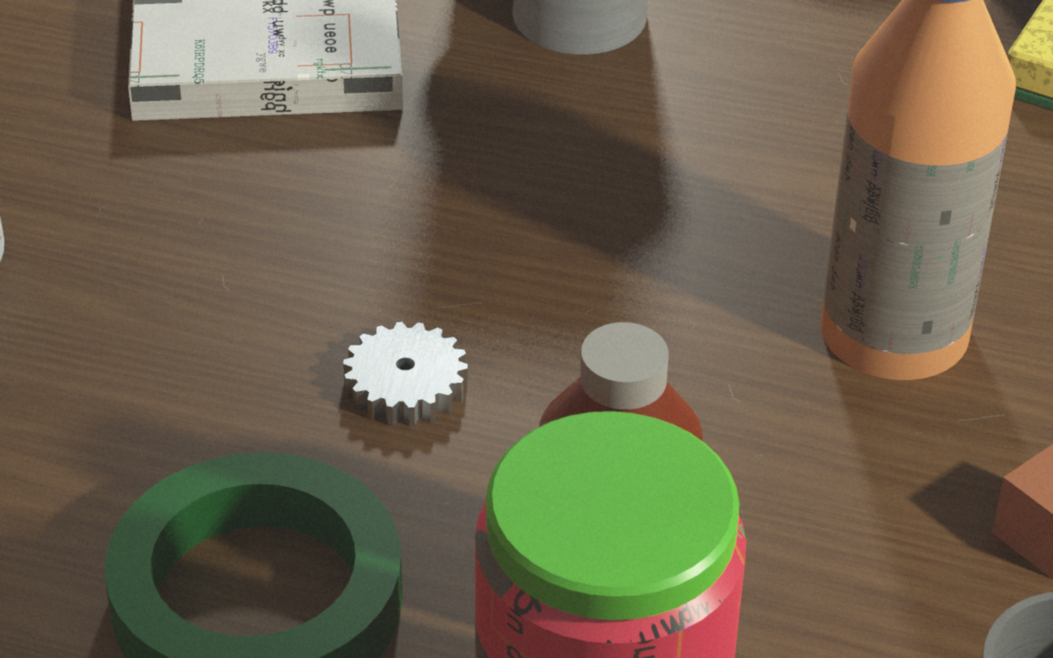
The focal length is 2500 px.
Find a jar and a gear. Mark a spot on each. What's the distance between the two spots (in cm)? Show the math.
Jar: pixel (609, 544), depth ≈ 77.7 cm
Gear: pixel (405, 374), depth ≈ 102.3 cm
Difference in the image plane ≈ 8.9 cm
Depth difference = 102.3 - 77.7 = 24.6 cm
Total distance = sqrt(difference in the image plane^2 + depth difference^2) = sqrt(8.9^2 + 24.6^2) = 26.2 cm
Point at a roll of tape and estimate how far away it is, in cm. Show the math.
Pixel: (255, 502)
Opposite edges: (106, 555), (400, 555)
Apparent size = 400 - 106 = 294 px
Real size ≈ 10.9 cm
Distance from the camera = focal length * real size / apparent size = 2500 * 10.9 / 294 = 92.7 cm
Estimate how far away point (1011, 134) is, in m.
1.16
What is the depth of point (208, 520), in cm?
96.3
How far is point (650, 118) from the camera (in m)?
1.17
